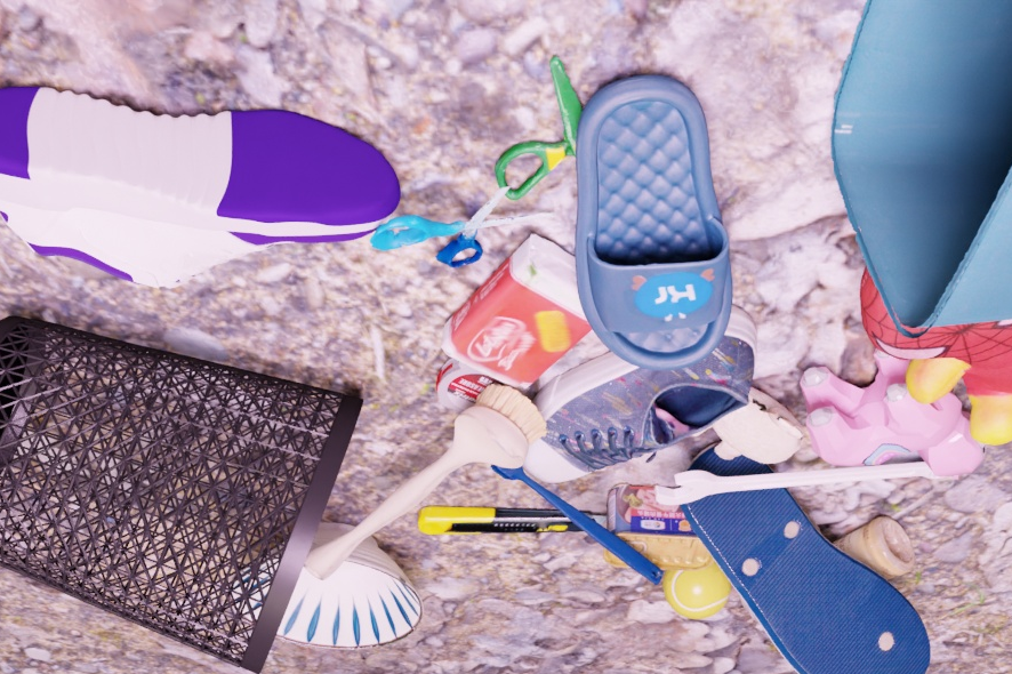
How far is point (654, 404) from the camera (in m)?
0.761
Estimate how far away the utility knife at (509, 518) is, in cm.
96.4
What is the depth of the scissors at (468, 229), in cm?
66.6
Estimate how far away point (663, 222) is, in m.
0.630
